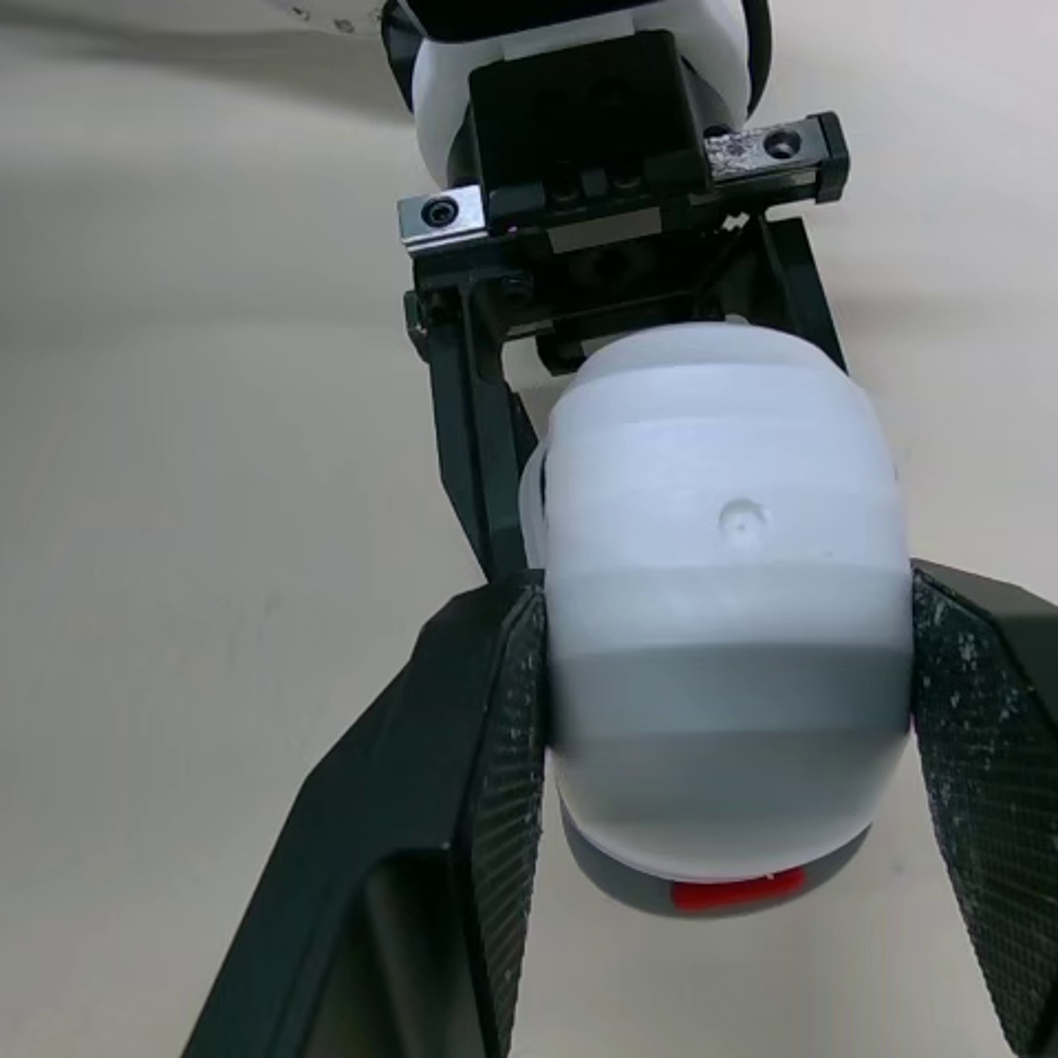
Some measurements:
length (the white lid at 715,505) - 6.5 cm
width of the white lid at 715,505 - 3.9 cm
